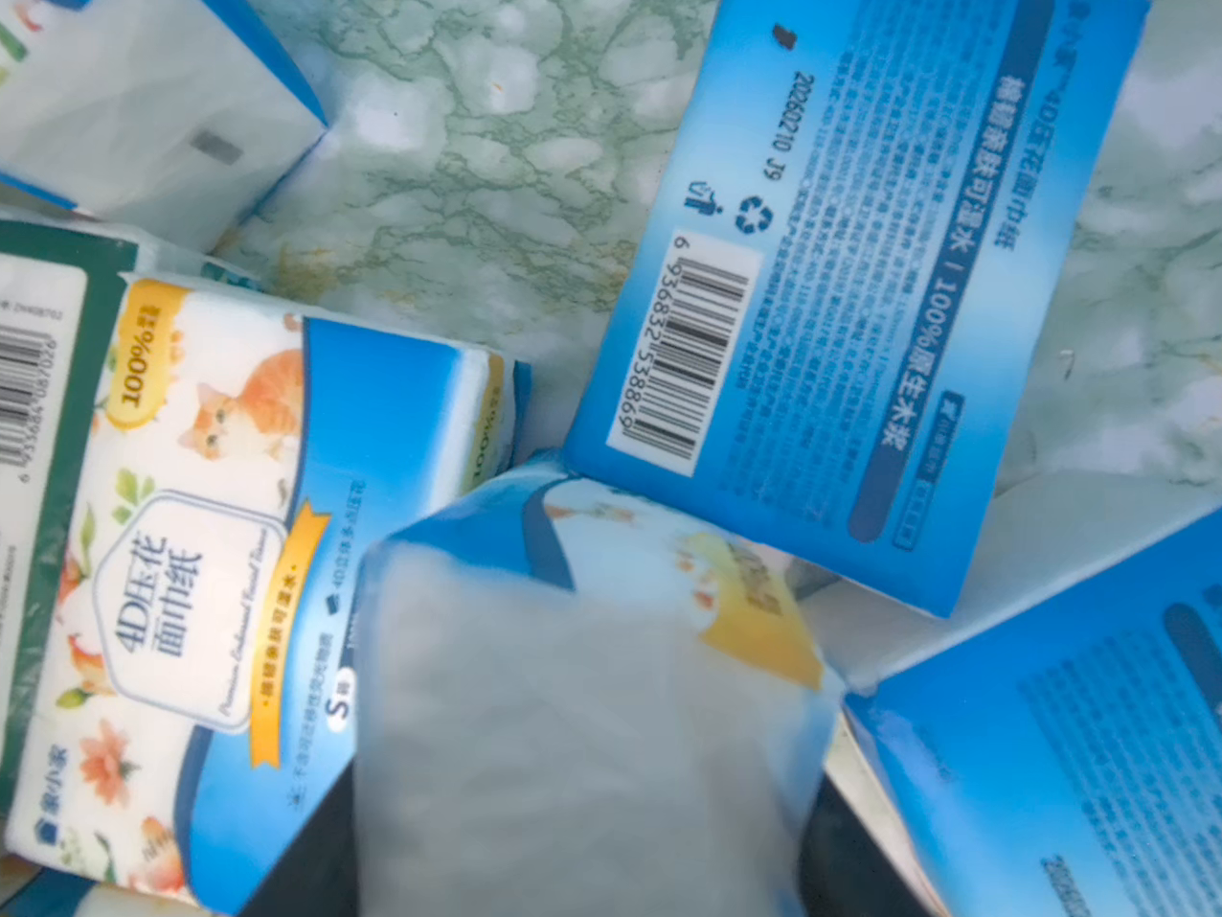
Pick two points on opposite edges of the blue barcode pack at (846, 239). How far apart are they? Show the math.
Real span ~ 8.6 cm
Edges: (663, 177), (1048, 309)
Span in pixels = sqrt((1048 - 663)**2 + (309 - 177)**2) = 407 px
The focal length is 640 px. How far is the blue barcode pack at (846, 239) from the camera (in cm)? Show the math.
Depth = focal length * real span / span in pixels = 640 * 8.6 / 407 = 13.5 cm
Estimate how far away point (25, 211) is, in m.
0.156
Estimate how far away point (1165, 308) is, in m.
0.200
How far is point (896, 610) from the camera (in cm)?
15.6
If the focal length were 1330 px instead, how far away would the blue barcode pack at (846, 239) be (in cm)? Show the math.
Depth = focal length * real span / span in pixels = 1330 * 8.6 / 407 = 28.1 cm
